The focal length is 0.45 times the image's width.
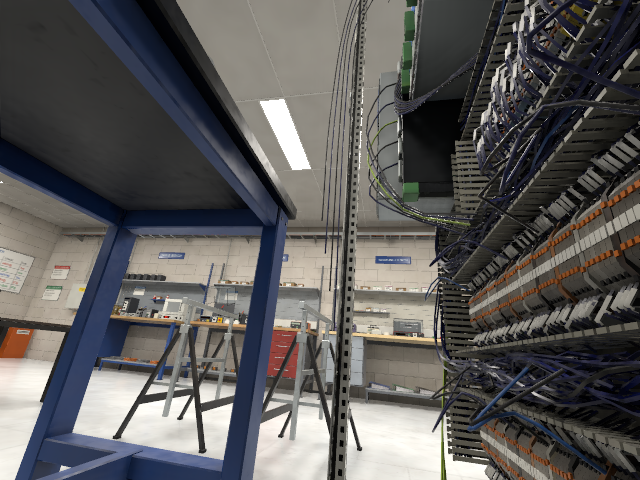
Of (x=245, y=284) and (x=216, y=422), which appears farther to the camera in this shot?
(x=245, y=284)

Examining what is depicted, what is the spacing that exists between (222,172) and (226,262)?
549.8 centimetres

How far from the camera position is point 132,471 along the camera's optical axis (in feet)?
2.145

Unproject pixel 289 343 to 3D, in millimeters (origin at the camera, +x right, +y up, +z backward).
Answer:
(-437, -1484, -4315)

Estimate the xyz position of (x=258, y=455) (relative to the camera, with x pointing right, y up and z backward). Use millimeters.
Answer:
(-338, -1183, -1651)

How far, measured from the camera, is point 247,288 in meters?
5.526

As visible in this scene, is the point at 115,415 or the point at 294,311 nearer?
the point at 115,415

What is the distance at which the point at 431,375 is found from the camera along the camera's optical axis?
445.1 centimetres

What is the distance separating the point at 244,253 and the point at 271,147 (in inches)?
108.34

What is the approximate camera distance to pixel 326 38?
2.329 m

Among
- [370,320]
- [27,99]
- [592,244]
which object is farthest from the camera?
[370,320]

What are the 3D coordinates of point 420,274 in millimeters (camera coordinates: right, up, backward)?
(1679, -576, -5027)

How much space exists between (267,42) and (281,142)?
1.199 m

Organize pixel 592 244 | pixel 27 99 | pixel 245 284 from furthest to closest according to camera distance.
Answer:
pixel 245 284 > pixel 27 99 > pixel 592 244

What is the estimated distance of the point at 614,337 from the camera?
0.676 feet

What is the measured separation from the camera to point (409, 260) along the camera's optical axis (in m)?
5.137

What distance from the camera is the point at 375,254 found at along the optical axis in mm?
5311

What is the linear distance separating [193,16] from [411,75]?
2426 mm

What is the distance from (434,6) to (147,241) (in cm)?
710.5

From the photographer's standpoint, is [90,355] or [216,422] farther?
[216,422]

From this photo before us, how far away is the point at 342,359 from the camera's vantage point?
68.3 centimetres

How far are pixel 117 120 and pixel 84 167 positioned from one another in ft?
0.852

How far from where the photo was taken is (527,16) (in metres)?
0.271
